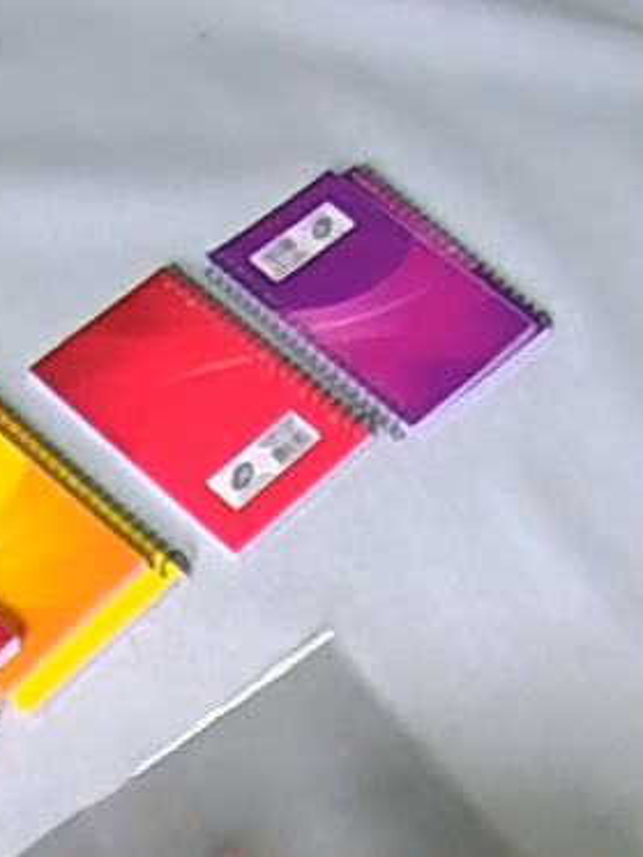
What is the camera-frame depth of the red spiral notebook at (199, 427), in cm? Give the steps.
Edge pixels: (99, 314), (305, 497)
Real size parallel to the image plane ≈ 11.9 cm
Size in pixels = √((305 - 99)² + (497 - 314)²) = 276 px
Focal length ≈ 1310 px
Distance from the camera = focal length · real size / size in pixels = 1310 · 11.9 / 276 = 56.5 cm
